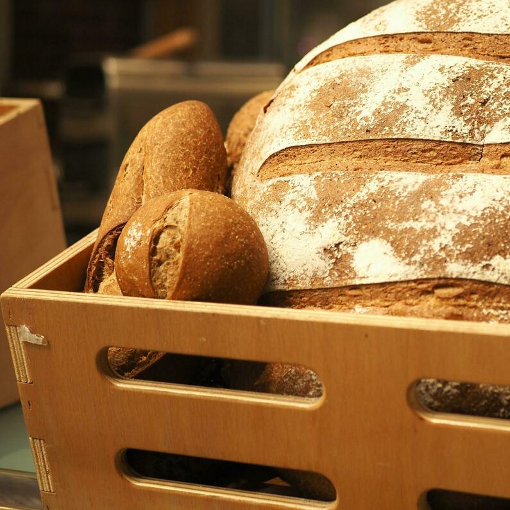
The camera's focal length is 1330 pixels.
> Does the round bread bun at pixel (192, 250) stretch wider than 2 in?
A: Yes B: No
A
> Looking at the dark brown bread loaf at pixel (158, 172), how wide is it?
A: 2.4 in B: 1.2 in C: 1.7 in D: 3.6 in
A
